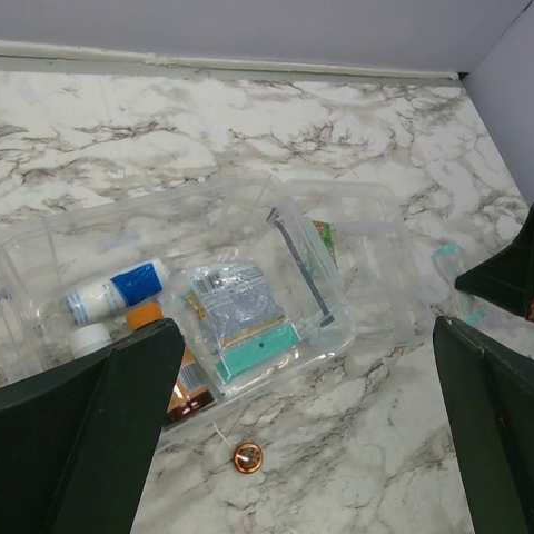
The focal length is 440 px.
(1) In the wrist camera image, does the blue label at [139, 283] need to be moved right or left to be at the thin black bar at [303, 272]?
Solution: Right
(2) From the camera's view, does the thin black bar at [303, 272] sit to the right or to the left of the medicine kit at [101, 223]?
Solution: Right
